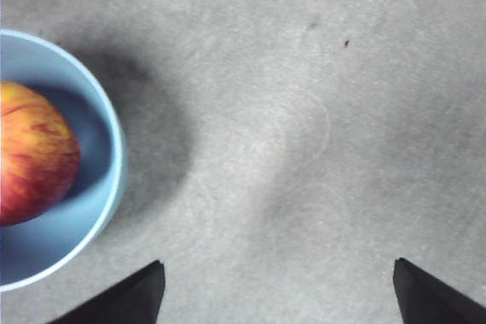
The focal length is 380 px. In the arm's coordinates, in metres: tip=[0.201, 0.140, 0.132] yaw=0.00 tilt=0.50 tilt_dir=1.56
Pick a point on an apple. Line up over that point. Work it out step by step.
Apple: at (40, 147)
Going straight down, the gripper lands at: (278, 252)
Error right in the image ≈ -0.109 m
Error up in the image ≈ 0.049 m
Image right, in the arm's axes = (cos(yaw), sin(yaw)) = (cos(0.00), sin(0.00)) = (1.000, 0.000)
Image up, in the arm's axes = (-sin(yaw), cos(yaw)) = (0.000, 1.000)
Move = error right * image right + error up * image up = -0.109 * (1.000, 0.000) + 0.049 * (0.000, 1.000) = (-0.109, 0.049) m
Target = tip + move = (0.201, 0.140) + (-0.109, 0.049) = (0.092, 0.189) m
Length of the move = sqrt((-0.109)^2 + 0.049^2) = 0.120 m
Lined up already (within 0.02 m)? 0.120 >= 0.02, so no
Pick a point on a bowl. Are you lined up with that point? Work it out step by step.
Bowl: at (37, 246)
Going straight down, the gripper lands at: (278, 252)
Error right in the image ≈ -0.123 m
Error up in the image ≈ 0.003 m
Image right, in the arm's axes = (cos(yaw), sin(yaw)) = (cos(0.00), sin(0.00)) = (1.000, 0.000)
Image up, in the arm's axes = (-sin(yaw), cos(yaw)) = (0.000, 1.000)
Move = error right * image right + error up * image up = -0.123 * (1.000, 0.000) + 0.003 * (0.000, 1.000) = (-0.123, 0.003) m
Target = tip + move = (0.201, 0.140) + (-0.123, 0.003) = (0.078, 0.143) m
Length of the move = sqrt((-0.123)^2 + 0.003^2) = 0.123 m
Lined up (within 0.02 m)? 0.123 >= 0.02, so no
